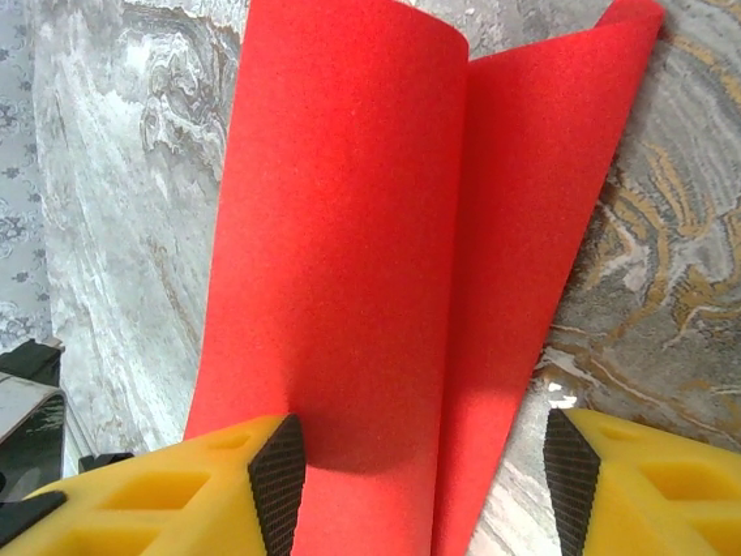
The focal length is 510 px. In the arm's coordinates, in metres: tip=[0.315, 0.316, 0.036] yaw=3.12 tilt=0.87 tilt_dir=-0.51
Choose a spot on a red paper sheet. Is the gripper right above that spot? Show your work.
Red paper sheet: at (337, 315)
Going straight down, the gripper lands at: (480, 410)
Error right in the image ~ -0.007 m
Error up in the image ~ 0.024 m
Image right, in the arm's axes = (cos(yaw), sin(yaw)) = (cos(3.12), sin(3.12)) = (-1.000, 0.022)
Image up, in the arm's axes = (-sin(yaw), cos(yaw)) = (-0.022, -1.000)
Move = error right * image right + error up * image up = -0.007 * (-1.000, 0.022) + 0.024 * (-0.022, -1.000) = (0.006, -0.024) m
New position = tip + move = (0.315, 0.316) + (0.006, -0.024) = (0.321, 0.292) m
Length of the move = sqrt(0.006**2 + (-0.024)**2) = 0.025 m
Lined up (within 0.02 m)? 0.025 >= 0.02, so no
